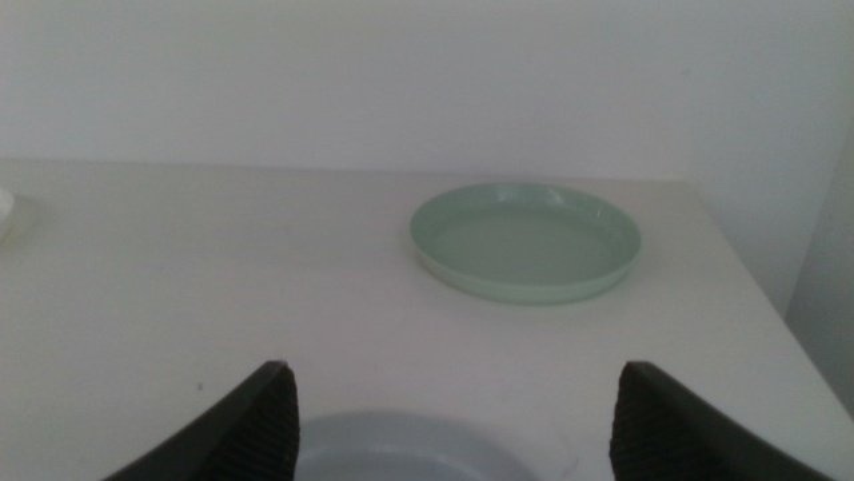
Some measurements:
how far is the green bowl @ (526, 242) in front of gripper along the direction its pointing
No need to be exact.
Approx. 374 millimetres

Please say if the green bowl @ (526, 242) is on the left or right of the tool.
Right

